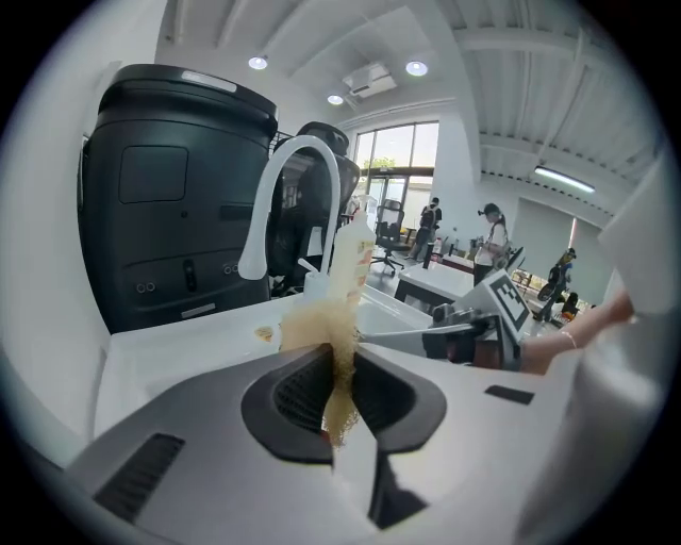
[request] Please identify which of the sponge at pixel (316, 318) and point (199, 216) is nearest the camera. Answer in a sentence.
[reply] Pretty sure it's the sponge at pixel (316, 318).
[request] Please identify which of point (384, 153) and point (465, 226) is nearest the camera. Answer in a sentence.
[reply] Pretty sure it's point (465, 226).
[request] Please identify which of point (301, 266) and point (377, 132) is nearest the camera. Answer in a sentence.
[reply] Pretty sure it's point (301, 266).
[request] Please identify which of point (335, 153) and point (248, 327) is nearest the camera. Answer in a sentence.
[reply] Pretty sure it's point (248, 327).
